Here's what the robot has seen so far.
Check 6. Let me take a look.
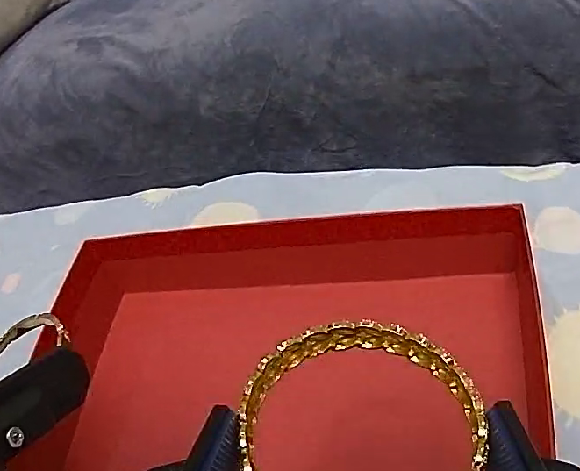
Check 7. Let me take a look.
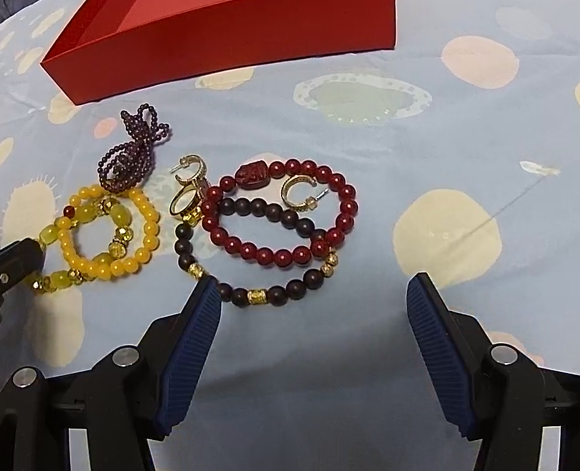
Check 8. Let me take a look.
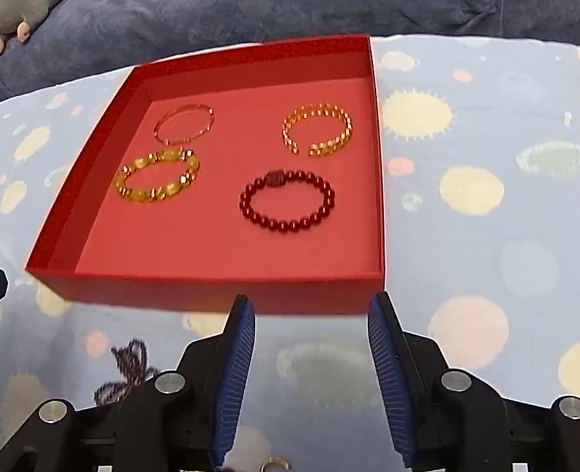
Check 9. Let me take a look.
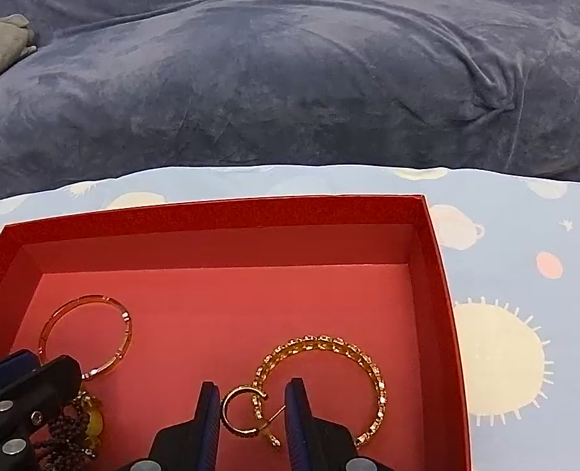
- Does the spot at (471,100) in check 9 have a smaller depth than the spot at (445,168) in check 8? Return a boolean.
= False
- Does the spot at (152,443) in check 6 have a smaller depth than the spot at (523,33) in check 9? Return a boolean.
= True
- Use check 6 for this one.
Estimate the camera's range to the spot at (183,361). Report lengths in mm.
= 286
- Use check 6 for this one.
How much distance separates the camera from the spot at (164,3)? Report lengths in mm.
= 896
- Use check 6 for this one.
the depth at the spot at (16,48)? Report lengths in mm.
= 988
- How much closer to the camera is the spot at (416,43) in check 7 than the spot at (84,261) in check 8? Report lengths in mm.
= 103
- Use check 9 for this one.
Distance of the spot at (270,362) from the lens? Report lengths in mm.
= 172
